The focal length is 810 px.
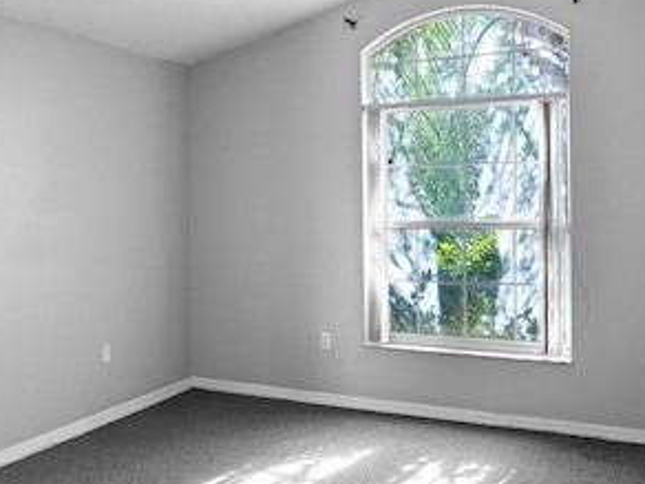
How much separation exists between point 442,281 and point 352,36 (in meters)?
1.68

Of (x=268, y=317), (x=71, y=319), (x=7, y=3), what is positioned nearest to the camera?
(x=7, y=3)

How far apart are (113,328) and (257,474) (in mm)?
1488

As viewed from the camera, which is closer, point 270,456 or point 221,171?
point 270,456

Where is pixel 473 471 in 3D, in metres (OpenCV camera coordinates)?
(0.74, 1.14, 4.20)

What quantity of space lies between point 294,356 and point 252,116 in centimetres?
166

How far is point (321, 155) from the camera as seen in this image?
5.33 metres

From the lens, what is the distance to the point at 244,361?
5688 millimetres

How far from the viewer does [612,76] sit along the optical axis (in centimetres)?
462

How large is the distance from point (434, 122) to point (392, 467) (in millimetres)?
2110

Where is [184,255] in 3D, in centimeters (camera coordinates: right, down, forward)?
(-100, 9, 578)

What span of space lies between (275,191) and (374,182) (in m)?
0.70

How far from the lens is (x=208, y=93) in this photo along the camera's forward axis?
5679 mm

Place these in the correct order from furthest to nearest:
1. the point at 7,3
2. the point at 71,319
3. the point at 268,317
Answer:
1. the point at 268,317
2. the point at 71,319
3. the point at 7,3

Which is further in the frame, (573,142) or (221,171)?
(221,171)

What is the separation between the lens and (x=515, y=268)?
4997 mm

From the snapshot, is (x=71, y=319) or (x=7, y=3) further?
(x=71, y=319)

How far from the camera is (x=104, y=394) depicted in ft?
16.4

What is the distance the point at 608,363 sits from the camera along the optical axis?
4.73 m

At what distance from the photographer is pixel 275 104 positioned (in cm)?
544

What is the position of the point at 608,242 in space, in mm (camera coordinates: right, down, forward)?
(1603, -11, 4693)

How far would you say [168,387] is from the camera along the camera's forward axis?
562 cm

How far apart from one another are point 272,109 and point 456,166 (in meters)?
1.30
